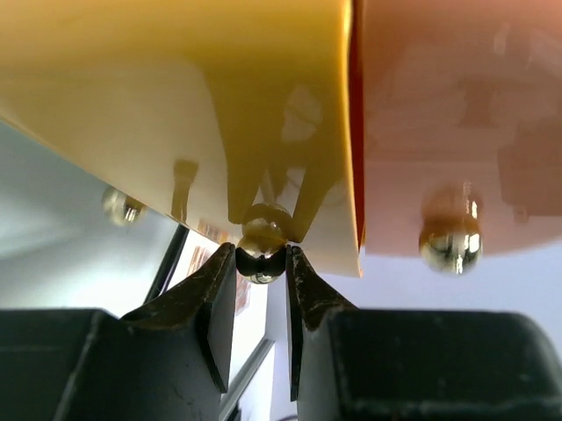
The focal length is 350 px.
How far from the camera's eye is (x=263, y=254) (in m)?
0.140

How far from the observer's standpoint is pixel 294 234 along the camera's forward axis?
143mm

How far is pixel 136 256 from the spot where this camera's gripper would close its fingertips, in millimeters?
164

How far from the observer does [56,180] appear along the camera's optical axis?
198 mm

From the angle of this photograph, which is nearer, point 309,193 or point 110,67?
point 110,67

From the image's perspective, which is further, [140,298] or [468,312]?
[140,298]

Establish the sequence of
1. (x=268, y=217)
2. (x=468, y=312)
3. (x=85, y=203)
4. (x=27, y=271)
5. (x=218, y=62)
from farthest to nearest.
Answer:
(x=85, y=203) → (x=27, y=271) → (x=268, y=217) → (x=218, y=62) → (x=468, y=312)

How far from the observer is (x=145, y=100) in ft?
0.245

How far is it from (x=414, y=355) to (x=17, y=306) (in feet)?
0.722

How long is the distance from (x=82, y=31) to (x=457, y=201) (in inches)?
4.47

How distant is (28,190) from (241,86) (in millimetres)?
173

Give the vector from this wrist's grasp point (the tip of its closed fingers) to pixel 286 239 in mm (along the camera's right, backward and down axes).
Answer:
(11, -1, -6)

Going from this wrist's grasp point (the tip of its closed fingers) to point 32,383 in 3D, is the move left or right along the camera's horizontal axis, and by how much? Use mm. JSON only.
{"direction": "left", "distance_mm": 16}

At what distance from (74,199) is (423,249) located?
199 mm

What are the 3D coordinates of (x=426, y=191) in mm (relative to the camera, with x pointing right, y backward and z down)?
(49, -111, -7)

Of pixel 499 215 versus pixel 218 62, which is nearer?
pixel 218 62

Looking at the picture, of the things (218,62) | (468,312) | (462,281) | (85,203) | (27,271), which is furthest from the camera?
(462,281)

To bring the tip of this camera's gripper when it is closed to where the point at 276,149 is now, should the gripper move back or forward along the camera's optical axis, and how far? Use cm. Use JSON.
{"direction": "back", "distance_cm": 6.6}

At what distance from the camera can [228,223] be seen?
0.147m

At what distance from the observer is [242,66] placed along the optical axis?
0.061 meters

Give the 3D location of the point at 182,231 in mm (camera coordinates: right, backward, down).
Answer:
(-88, -331, 17)

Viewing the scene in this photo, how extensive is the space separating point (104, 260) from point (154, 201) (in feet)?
0.432

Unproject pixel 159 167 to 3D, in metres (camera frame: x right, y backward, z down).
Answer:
(-0.035, -0.106, -0.014)

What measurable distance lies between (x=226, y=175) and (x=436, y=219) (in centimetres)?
8.3

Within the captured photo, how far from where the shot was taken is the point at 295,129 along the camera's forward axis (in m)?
0.075

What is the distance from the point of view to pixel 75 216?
0.704ft

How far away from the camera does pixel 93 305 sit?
238mm
